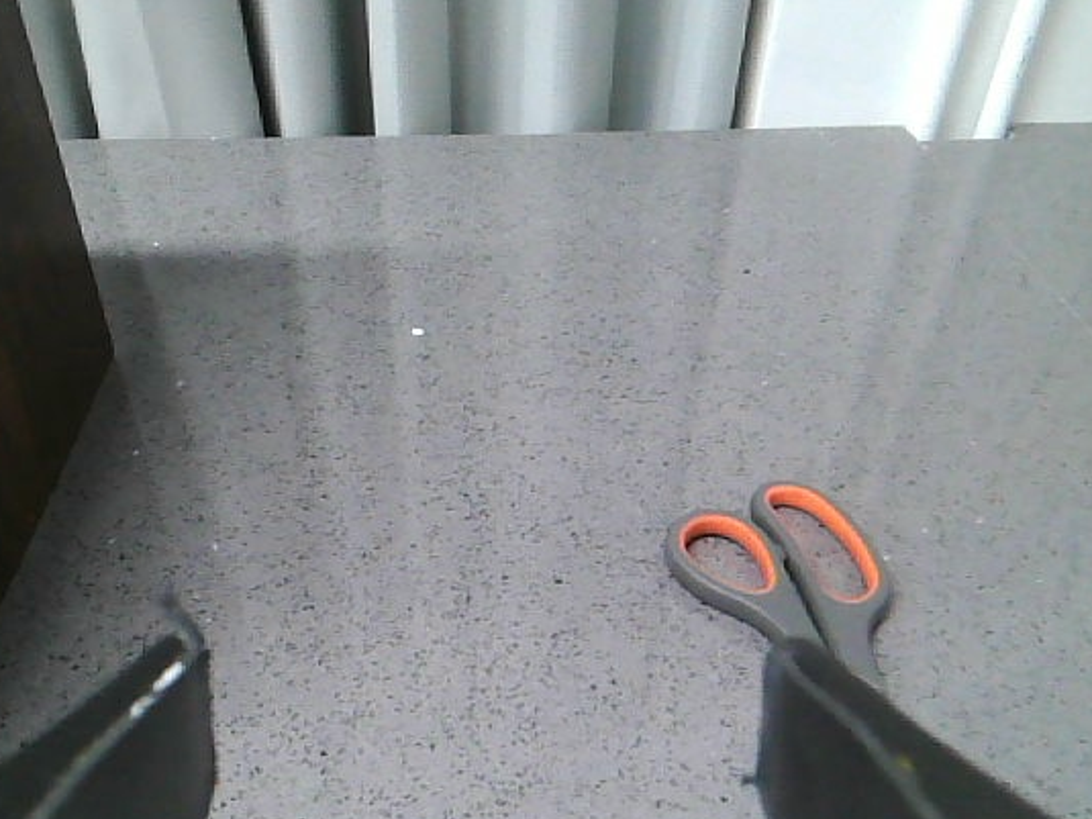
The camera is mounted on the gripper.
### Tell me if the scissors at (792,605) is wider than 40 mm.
yes

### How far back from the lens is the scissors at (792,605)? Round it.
36 cm

